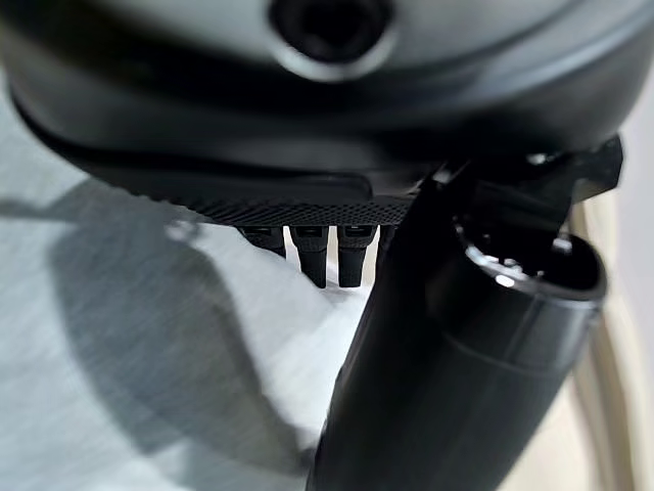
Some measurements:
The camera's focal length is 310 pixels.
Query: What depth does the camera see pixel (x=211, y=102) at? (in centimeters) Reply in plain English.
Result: Pixel (x=211, y=102) sits 4.9 cm from the camera.
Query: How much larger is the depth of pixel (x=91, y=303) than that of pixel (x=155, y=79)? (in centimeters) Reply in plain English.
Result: Depth-wise, pixel (x=91, y=303) exceeds pixel (x=155, y=79) by 6.0 cm.
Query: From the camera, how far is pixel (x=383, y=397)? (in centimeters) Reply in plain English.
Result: In camera coordinates, pixel (x=383, y=397) has a depth of 6.8 cm.
